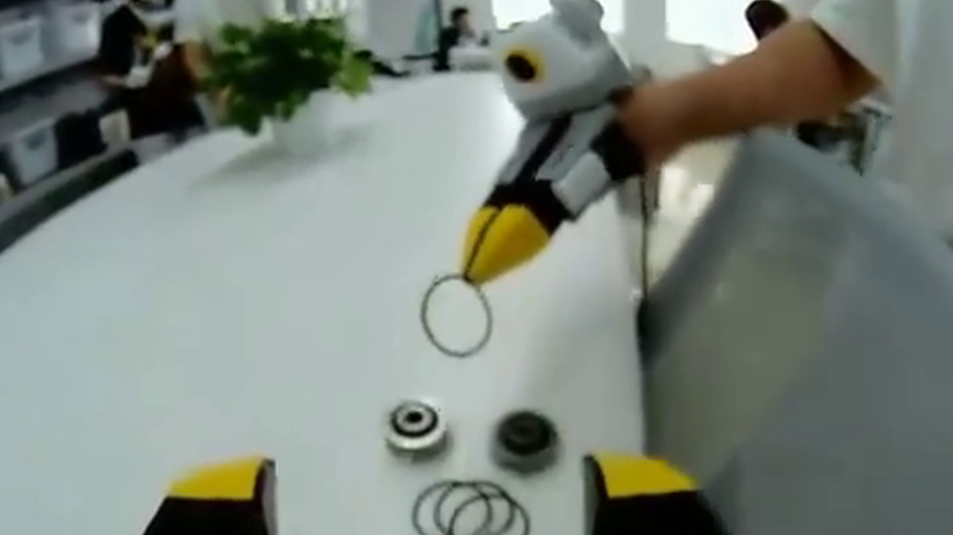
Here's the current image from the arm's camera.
Q1. Which side of the image has the green plant in it, right or left?
A1. left

Q2. If the robot shifts sideways to the camera's right, does it go toward or away from the green plant?
A2. away from

